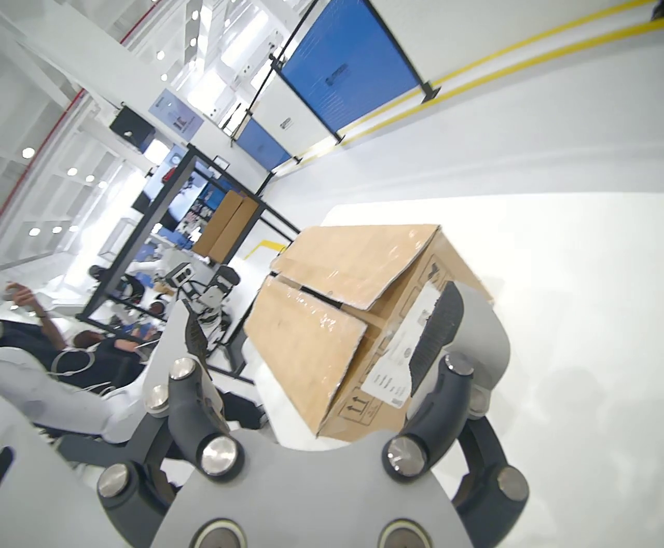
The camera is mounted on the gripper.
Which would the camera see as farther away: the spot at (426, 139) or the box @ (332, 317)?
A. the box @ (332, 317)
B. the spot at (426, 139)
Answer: B. the spot at (426, 139)
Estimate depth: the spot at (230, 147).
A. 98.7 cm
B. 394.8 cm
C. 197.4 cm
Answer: B. 394.8 cm
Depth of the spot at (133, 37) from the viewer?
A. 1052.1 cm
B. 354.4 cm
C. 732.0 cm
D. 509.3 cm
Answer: B. 354.4 cm
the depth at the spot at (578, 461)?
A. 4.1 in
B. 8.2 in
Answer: B. 8.2 in
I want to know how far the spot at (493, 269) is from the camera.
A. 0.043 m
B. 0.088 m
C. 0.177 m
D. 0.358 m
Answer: D. 0.358 m
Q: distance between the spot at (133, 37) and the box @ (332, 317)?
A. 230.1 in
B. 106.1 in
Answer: A. 230.1 in
